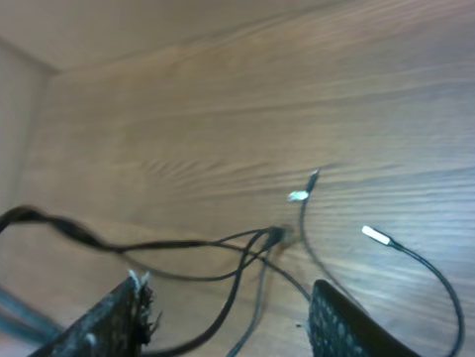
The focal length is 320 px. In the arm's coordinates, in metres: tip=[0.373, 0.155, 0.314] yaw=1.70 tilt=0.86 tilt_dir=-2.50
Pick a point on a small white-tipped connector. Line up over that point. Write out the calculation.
Small white-tipped connector: at (382, 238)
Where the gripper would land: (376, 280)
Offset right in the picture ≈ 0.012 m
Offset up in the picture ≈ 0.046 m
Picture right, in the arm's axes = (cos(yaw), sin(yaw)) = (cos(1.70), sin(1.70)) = (-0.129, 0.992)
Picture up, in the arm's axes = (-sin(yaw), cos(yaw)) = (-0.992, -0.129)
Move = offset right * picture right + offset up * picture up = 0.012 * (-0.129, 0.992) + 0.046 * (-0.992, -0.129) = (-0.047, 0.006) m
New position = tip + move = (0.373, 0.155) + (-0.047, 0.006) = (0.326, 0.161) m
Length of the move = sqrt((-0.047)^2 + 0.006^2) = 0.047 m
Lined up already (within 0.02 m)? 0.047 >= 0.02, so no
